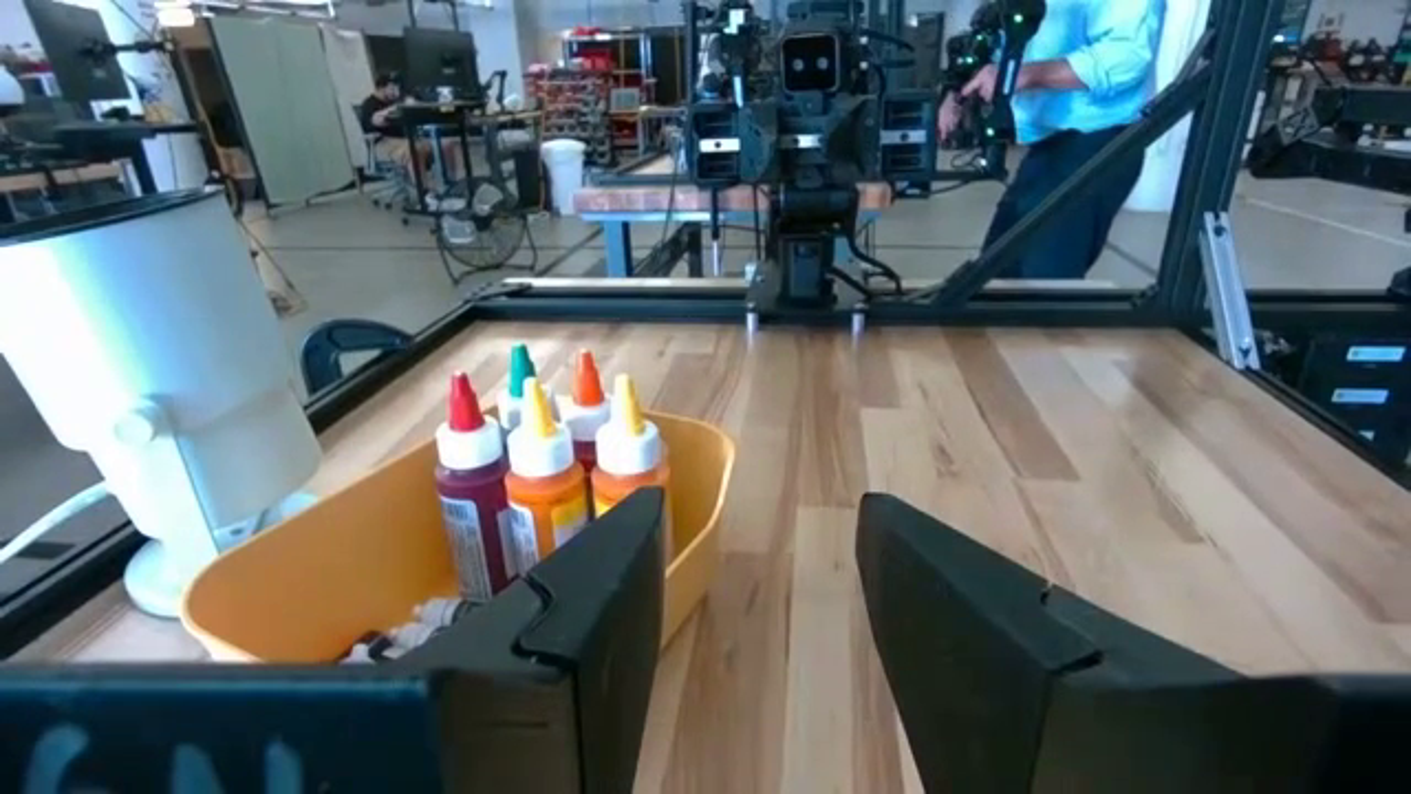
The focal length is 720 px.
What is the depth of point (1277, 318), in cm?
88.0
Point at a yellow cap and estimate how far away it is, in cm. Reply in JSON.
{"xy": [625, 393], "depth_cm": 30.4}
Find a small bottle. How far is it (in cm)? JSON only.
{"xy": [545, 481], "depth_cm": 31.0}
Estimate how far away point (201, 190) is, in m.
0.335
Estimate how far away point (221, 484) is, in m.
0.343
